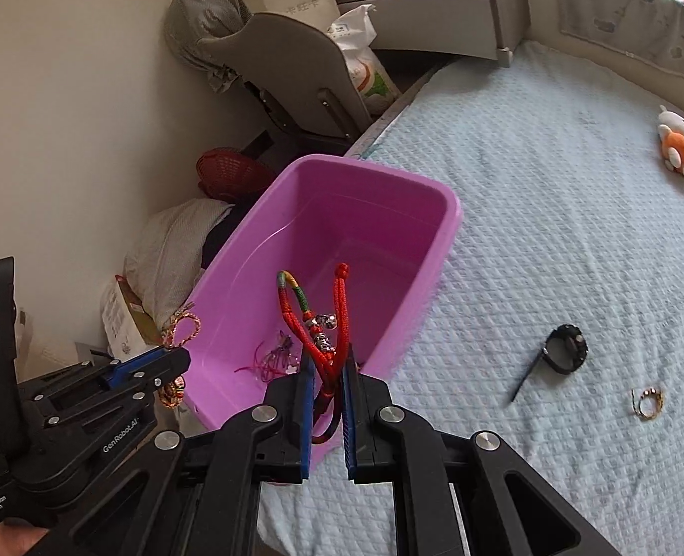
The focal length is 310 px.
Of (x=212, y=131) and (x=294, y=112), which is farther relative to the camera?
(x=212, y=131)

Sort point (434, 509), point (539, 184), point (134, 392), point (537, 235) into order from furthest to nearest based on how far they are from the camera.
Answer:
point (539, 184) > point (537, 235) > point (134, 392) > point (434, 509)

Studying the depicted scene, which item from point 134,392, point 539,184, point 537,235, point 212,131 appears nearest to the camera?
point 134,392

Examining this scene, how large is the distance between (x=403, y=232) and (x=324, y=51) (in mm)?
443

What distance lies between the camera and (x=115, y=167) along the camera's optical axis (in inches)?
34.44

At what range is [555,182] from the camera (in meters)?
0.456

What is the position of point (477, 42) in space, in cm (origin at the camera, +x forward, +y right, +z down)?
(55.0, 35.1, -59.1)

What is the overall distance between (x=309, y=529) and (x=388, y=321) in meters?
0.349

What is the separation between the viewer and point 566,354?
32.8cm

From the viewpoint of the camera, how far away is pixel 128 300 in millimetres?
951

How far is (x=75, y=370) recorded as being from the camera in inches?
5.53

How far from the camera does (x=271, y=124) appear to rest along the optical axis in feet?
4.357

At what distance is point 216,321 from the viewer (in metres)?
0.402

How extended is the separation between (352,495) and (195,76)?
54.46 inches

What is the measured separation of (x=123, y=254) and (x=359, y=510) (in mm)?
1242

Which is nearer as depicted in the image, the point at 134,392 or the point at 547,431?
the point at 134,392

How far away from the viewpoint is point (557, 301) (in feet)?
1.248

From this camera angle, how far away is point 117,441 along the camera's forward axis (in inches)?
3.59

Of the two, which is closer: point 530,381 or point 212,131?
point 530,381

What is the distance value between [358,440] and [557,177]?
0.609 metres

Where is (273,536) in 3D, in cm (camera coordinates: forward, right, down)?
(35.0, -10.2, 40.9)

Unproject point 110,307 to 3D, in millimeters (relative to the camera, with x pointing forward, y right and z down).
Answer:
(967, -914, 112)

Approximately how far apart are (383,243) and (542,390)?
334 mm
